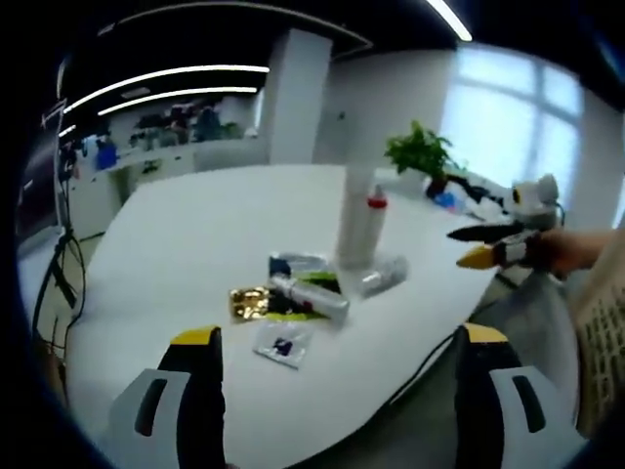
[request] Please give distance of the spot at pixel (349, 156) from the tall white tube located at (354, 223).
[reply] About 118.4 inches
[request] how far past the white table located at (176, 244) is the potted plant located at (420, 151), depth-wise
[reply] About 21.6 inches
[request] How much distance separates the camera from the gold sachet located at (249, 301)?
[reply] About 11.2 inches
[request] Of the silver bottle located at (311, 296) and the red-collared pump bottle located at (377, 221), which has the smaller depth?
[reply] The silver bottle
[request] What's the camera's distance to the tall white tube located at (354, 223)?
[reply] About 13.8 inches
